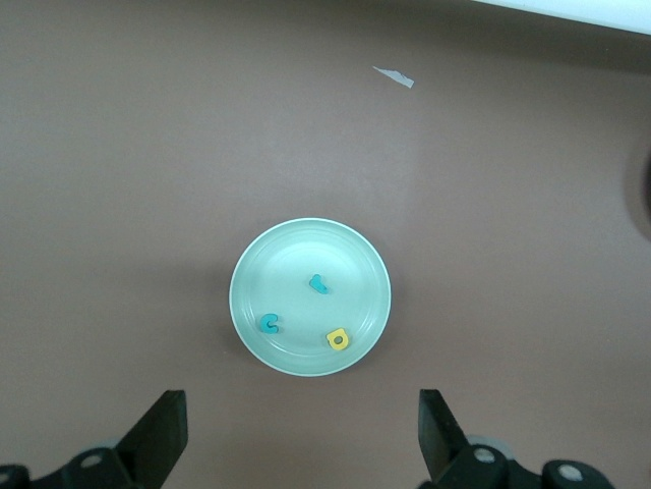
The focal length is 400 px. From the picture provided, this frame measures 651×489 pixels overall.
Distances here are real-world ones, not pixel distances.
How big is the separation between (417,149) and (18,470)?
48.3 centimetres

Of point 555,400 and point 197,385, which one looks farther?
point 555,400

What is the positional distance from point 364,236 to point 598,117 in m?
0.347

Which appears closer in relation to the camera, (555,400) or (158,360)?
(158,360)

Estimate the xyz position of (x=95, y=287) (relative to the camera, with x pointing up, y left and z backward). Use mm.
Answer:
(-49, 293, -491)

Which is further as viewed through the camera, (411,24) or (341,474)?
(341,474)

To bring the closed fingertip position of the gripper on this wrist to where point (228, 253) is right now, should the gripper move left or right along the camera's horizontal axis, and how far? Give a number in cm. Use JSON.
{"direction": "left", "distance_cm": 11.6}

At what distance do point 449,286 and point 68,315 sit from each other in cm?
48.9

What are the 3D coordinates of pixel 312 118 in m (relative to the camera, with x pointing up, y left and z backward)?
(0.162, 0.020, -0.490)

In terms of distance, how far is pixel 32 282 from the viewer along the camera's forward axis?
1.591 ft

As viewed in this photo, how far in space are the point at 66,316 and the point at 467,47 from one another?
609 mm

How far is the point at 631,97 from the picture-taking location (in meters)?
0.515

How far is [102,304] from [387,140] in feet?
1.361

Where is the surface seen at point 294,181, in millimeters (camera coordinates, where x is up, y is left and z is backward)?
(84, 43, -496)

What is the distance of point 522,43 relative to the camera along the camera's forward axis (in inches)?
19.63

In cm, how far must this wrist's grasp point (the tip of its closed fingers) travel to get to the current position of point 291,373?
34.0

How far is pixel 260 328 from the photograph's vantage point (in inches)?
19.78

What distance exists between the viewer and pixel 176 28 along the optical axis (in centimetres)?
46.9

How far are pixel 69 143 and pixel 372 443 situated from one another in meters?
0.546

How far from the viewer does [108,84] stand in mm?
470

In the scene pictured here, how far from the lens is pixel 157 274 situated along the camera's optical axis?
19.49 inches

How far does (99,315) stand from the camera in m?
0.495

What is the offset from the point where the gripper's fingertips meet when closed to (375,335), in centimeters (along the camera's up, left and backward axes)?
(-4.6, -6.9, -33.0)

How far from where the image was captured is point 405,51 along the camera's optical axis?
0.491 meters

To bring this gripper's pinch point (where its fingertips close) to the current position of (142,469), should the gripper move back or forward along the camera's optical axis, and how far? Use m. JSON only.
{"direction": "back", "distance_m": 0.049}
